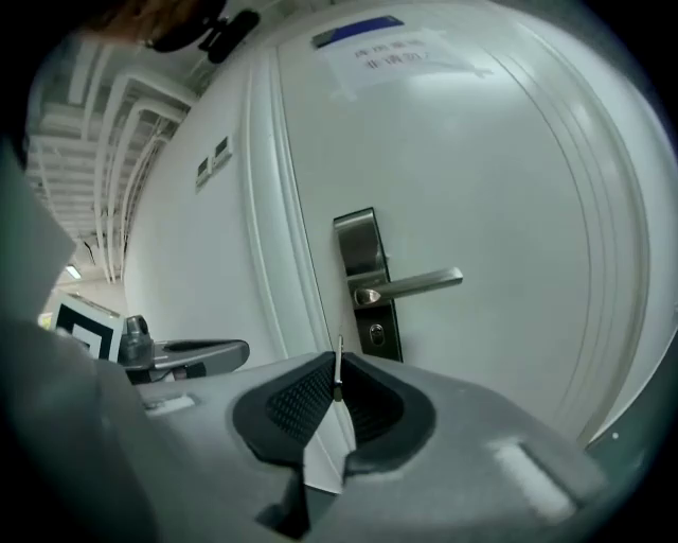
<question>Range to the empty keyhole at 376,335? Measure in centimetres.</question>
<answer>24.5 centimetres.</answer>
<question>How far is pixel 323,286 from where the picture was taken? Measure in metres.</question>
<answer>Roughly 0.279 metres.</answer>
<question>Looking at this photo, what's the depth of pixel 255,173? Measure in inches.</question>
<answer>Around 11.3 inches.</answer>
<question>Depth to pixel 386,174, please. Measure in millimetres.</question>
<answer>I'd estimate 224 millimetres.</answer>
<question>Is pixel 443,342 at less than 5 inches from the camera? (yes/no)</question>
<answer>no</answer>
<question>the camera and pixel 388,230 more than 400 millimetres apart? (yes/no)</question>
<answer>no</answer>
